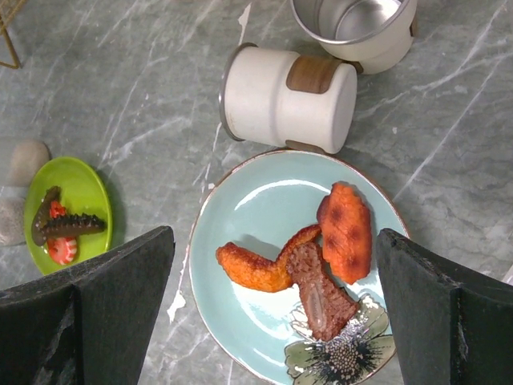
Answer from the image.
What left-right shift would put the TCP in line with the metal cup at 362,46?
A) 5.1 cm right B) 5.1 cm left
A

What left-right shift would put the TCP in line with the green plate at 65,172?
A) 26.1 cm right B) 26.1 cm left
B

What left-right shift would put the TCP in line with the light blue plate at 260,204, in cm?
1.8 cm left

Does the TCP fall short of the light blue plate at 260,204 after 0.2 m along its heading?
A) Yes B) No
B

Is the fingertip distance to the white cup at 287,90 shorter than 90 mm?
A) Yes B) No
B

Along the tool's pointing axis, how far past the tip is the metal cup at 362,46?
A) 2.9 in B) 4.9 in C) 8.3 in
B

